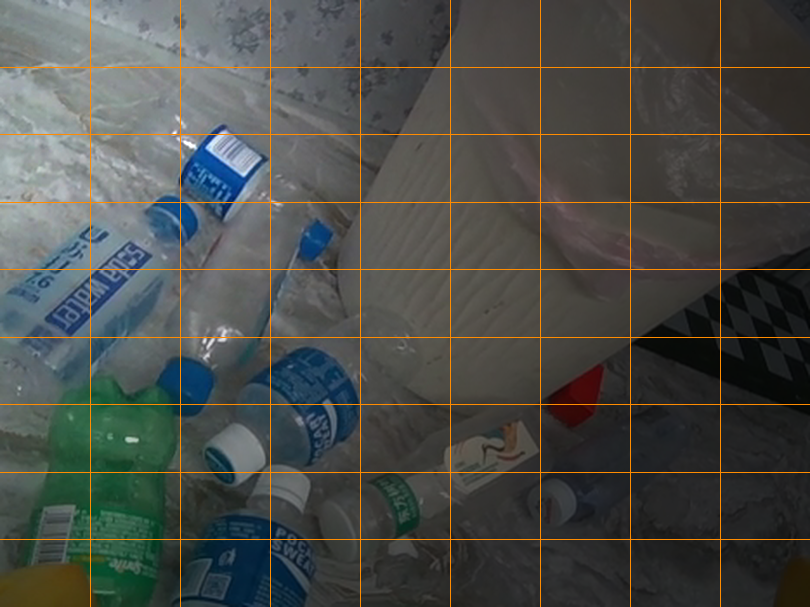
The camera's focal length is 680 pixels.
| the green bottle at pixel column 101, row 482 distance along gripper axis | 18.8 centimetres |
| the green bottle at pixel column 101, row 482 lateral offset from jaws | left: 15.4 centimetres |
